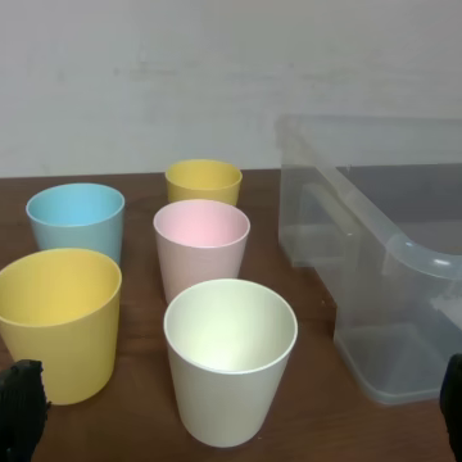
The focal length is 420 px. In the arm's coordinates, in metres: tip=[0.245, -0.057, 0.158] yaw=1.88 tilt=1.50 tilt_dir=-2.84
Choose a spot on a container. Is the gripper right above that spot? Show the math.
Container: pixel (427, 276)
Where the gripper would land: below the picture
Offset right in the picture ≈ 0.111 m
Offset up in the picture ≈ 0.119 m
Picture right, in the arm's axes = (cos(yaw), sin(yaw)) = (cos(1.88), sin(1.88)) = (-0.304, 0.953)
Picture up, in the arm's axes = (-sin(yaw), cos(yaw)) = (-0.953, -0.304)
Move = offset right × picture right + offset up × picture up = 0.111 × (-0.304, 0.953) + 0.119 × (-0.953, -0.304) = (-0.147, 0.070) m
Goal = tip + move = (0.245, -0.057) + (-0.147, 0.070) = (0.098, 0.013) m
Distance to move = √((-0.147)² + 0.070²) = 0.163 m
Lined up (within 0.02 m)? 0.163 ≥ 0.02, so no
